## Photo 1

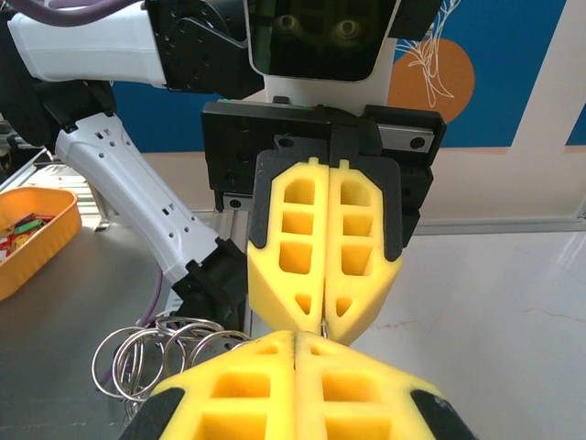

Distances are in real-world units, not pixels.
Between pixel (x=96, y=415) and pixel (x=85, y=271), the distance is 26 cm.
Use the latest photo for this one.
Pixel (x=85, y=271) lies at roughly 59 cm from the camera.
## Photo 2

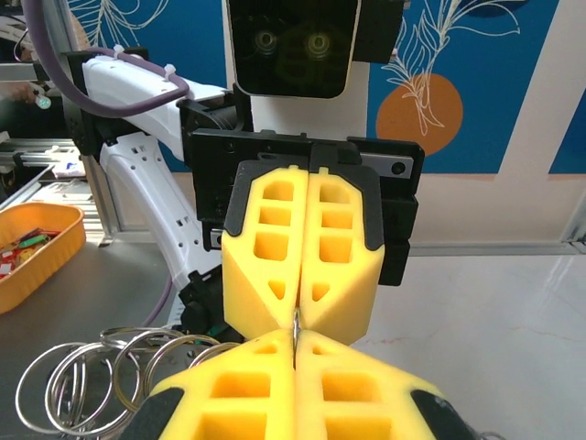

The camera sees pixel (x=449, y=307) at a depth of 59 cm.
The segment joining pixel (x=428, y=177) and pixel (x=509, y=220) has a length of 24 cm.
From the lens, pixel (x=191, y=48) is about 58 cm away.
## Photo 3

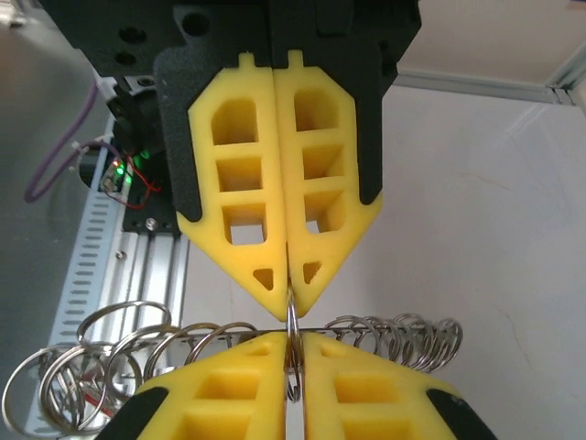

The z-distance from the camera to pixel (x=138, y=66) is 10 cm.
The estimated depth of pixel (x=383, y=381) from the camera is 7 cm.
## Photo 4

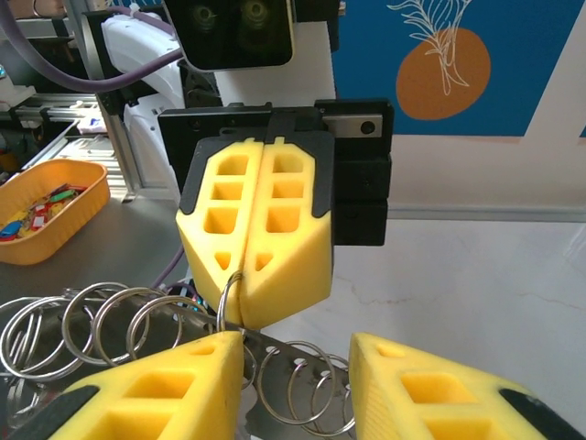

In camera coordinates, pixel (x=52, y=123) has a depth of 105 cm.
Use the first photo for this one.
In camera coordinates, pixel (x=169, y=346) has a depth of 43 cm.
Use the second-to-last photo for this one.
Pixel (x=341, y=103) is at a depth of 8 cm.
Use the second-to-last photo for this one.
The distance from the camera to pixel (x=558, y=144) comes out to 63 cm.
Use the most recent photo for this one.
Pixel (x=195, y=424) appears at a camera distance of 5 cm.
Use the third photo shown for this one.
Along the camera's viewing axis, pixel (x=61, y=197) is 44 cm out.
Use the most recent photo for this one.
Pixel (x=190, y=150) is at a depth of 16 cm.
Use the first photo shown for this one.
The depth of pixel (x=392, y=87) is 61 cm.
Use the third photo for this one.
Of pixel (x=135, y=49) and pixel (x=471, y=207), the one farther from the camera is pixel (x=471, y=207).
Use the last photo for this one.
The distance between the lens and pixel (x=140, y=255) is 62 cm.
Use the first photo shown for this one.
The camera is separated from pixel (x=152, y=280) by 58 cm.
